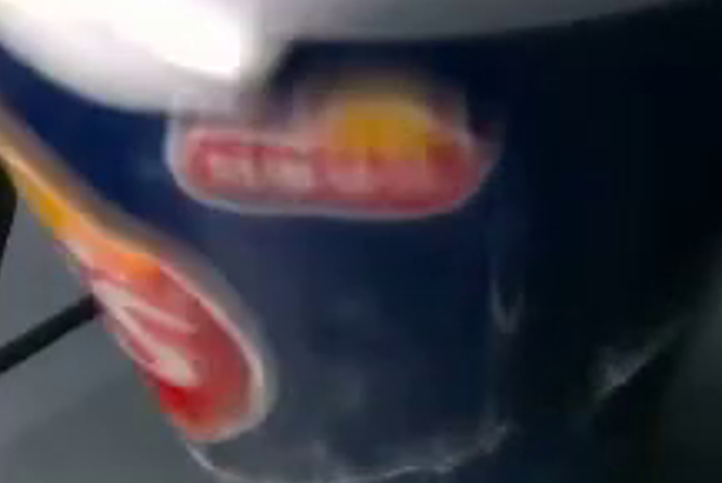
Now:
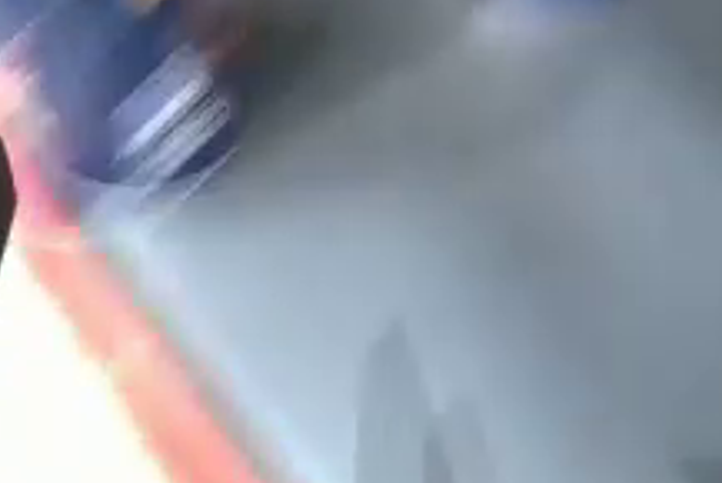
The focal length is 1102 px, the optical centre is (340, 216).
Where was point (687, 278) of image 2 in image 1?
out of view
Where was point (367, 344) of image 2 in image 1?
out of view
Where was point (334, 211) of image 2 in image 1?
out of view
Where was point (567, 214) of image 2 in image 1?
out of view
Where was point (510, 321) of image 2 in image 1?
out of view
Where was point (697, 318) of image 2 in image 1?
out of view
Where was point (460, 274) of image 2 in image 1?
out of view
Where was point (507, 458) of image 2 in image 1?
out of view
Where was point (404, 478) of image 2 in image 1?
out of view
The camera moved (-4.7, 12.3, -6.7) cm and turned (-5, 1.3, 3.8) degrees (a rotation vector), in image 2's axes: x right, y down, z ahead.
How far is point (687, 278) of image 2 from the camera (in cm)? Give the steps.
In image 1: out of view, so can't triangulate
Estimated depth ≈ 25.0 cm
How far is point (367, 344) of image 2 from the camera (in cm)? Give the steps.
In image 1: out of view, so can't triangulate
Estimated depth ≈ 24.7 cm
